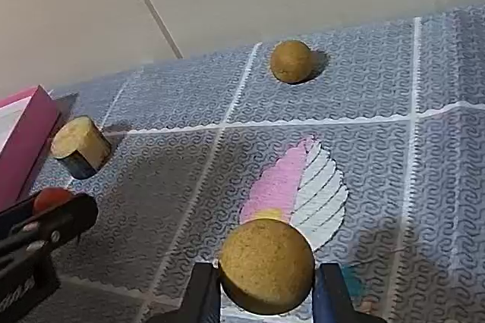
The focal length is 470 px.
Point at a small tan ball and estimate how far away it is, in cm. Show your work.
Position in the image: (264, 257)
Edge pixels: (266, 218), (266, 314)
Size in pixels = 314 − 218 = 96 px
Physical size ≈ 2.5 cm
Distance = focal length × physical size / size in pixels = 470 × 2.5 / 96 = 12.2 cm
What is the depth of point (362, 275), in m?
0.170
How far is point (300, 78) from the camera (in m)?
0.261
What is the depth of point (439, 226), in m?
0.170
